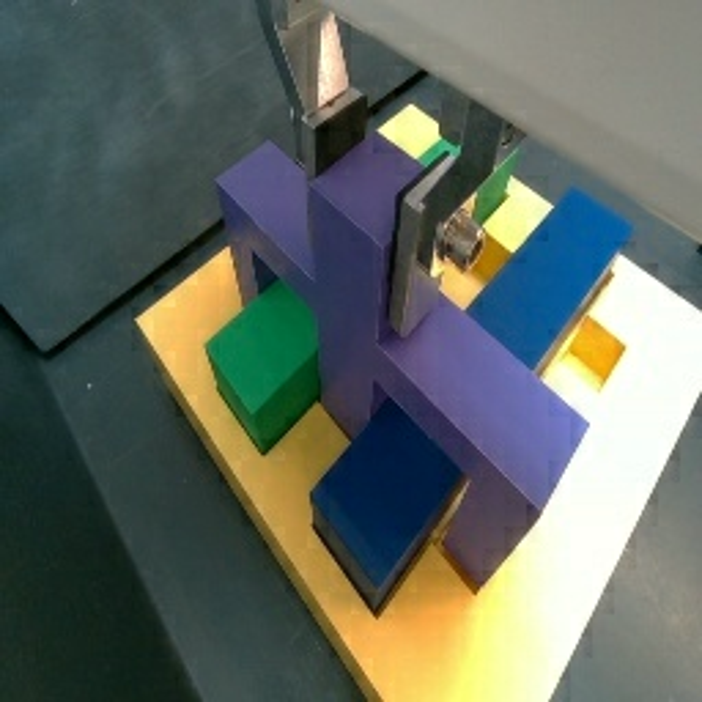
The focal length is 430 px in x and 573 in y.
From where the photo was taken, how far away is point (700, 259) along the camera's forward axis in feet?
1.07

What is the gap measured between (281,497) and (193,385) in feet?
0.22

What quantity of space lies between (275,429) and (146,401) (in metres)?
0.12

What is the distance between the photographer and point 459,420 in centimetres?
13.4

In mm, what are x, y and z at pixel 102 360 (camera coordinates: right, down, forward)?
(-163, 3, 290)

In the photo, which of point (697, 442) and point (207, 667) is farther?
point (697, 442)

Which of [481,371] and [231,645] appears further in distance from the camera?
[231,645]

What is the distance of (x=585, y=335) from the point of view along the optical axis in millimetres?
242

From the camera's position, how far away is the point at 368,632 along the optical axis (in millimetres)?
167

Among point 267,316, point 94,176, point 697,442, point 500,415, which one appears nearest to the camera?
point 500,415

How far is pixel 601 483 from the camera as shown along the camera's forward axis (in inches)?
7.58

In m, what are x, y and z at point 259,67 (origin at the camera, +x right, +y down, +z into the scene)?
(-0.068, -0.176, 0.348)

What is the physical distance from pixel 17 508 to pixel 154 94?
230 millimetres

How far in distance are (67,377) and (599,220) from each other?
13.10 inches

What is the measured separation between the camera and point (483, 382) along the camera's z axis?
14.0 cm

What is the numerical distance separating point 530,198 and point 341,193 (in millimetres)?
196

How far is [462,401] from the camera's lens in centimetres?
13.7

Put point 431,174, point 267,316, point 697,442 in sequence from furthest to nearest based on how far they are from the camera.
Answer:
point 697,442 > point 267,316 > point 431,174

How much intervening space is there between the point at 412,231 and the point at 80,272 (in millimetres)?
269

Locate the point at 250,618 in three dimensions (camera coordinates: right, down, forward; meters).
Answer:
(-0.047, 0.101, 0.217)

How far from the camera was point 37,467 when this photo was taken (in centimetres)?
21.3

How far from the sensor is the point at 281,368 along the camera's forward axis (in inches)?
7.38

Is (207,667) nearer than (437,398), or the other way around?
(437,398)
